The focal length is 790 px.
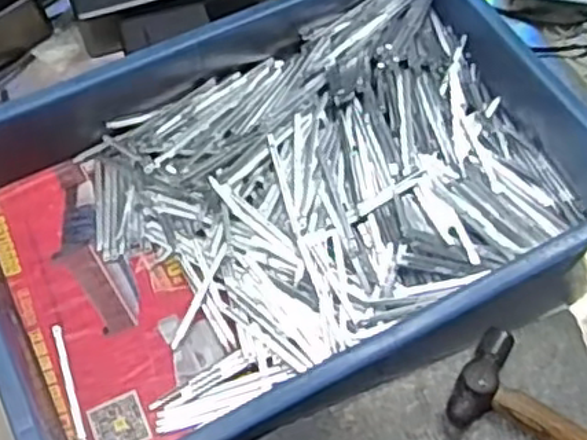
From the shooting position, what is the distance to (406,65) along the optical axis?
61.9 centimetres

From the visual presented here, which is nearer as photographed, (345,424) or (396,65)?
(345,424)

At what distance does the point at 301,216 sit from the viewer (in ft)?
1.846

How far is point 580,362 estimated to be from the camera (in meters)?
0.490

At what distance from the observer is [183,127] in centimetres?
61.1

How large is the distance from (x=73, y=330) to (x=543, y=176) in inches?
14.40

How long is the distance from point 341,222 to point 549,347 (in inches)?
6.32

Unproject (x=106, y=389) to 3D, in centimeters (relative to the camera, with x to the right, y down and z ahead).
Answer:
(-12.6, 11.4, 53.4)

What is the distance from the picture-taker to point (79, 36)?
68.6 centimetres

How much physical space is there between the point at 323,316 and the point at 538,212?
183 millimetres

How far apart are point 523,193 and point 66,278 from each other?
13.54 inches

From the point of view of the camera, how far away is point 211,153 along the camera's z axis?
60.0 centimetres

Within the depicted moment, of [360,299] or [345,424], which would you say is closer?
[345,424]

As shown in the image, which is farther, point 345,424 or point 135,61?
point 135,61

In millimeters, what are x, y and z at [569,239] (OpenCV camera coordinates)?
(179, 13, 513)

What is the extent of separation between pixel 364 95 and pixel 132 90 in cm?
18.1

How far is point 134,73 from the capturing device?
1.991 feet

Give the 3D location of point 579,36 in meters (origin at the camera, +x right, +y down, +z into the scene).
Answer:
(0.258, -0.166, 0.708)

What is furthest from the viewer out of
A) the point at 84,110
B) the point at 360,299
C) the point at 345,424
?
the point at 84,110

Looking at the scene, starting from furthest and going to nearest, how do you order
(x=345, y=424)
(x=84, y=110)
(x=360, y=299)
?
1. (x=84, y=110)
2. (x=360, y=299)
3. (x=345, y=424)

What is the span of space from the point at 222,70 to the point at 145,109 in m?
0.070

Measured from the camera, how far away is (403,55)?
2.038ft

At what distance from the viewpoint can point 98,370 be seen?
54.1 centimetres
